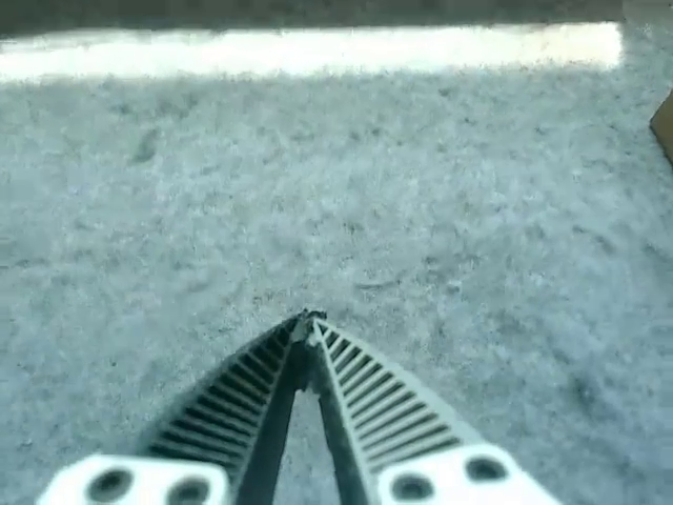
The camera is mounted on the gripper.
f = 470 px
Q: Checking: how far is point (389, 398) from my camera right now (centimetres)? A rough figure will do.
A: 9 centimetres.
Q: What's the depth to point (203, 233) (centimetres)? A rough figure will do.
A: 24 centimetres.
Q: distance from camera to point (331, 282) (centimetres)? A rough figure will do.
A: 23 centimetres.
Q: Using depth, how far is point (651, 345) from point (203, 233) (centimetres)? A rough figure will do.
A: 22 centimetres.
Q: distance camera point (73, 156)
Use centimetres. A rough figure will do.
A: 27 centimetres.
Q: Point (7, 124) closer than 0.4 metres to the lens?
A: Yep.
